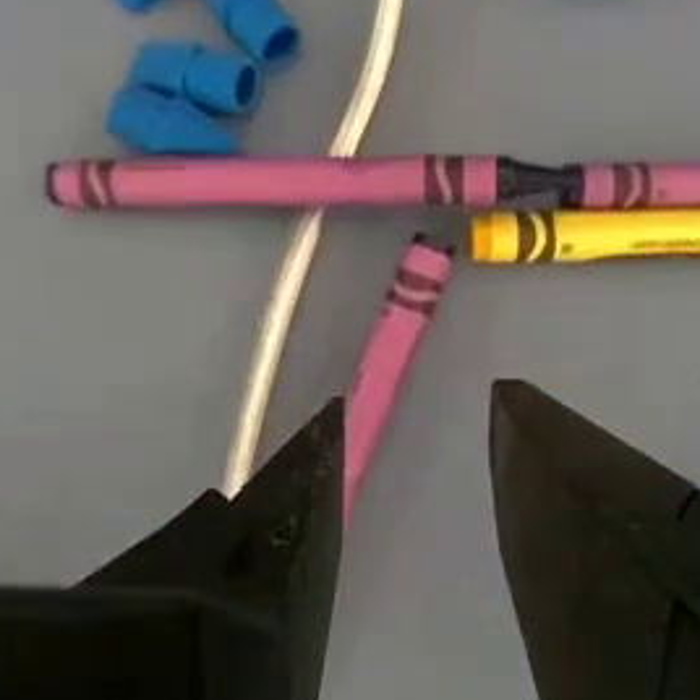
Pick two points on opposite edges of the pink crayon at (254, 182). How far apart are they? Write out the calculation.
Physical span ≈ 9.1 cm
Edge pixels: (45, 184), (573, 179)
Span in pixels = √((573 − 45)² + (184 − 179)²) = 528 px
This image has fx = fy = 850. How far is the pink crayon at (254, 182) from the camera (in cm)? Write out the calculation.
Distance from the camera = focal length × physical span ÷ span in pixels = 850 × 9.1 ÷ 528 = 14.6 cm
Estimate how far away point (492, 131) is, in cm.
15.4
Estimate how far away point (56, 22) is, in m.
0.160
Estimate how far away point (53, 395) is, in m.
0.152
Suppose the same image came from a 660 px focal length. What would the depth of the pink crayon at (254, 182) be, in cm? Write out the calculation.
Distance from the camera = focal length × physical span ÷ span in pixels = 660 × 9.1 ÷ 528 = 11.4 cm
